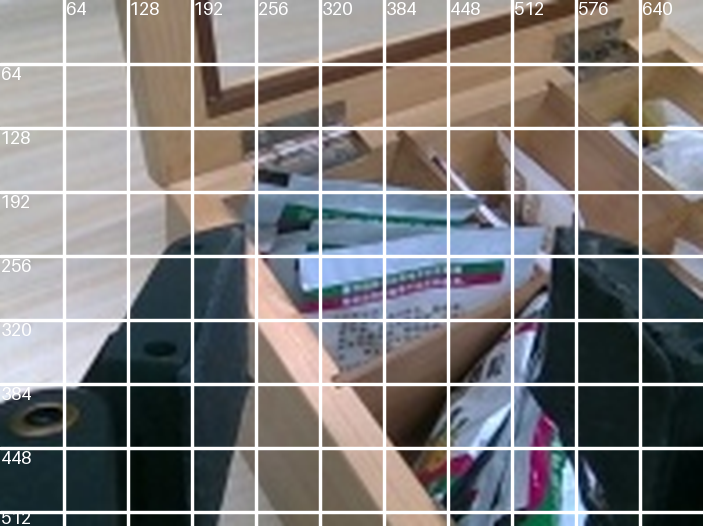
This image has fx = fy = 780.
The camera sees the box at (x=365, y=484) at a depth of 179 mm.
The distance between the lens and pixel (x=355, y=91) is 255 mm.
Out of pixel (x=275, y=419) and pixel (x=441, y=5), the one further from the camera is pixel (x=441, y=5).
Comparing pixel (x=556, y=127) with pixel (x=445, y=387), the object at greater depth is pixel (x=556, y=127).
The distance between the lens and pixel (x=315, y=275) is 203 mm.
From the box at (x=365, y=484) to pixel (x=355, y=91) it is 131 mm.
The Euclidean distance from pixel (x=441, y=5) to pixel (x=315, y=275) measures 127 mm.
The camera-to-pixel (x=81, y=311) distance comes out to 283 mm.
